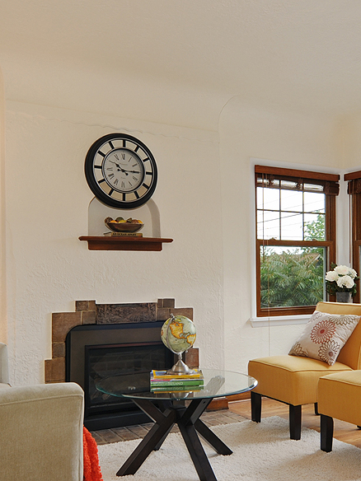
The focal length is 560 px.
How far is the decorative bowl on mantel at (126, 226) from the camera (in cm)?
409.0
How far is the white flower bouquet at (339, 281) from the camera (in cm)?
499.6
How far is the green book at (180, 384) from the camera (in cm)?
289.8
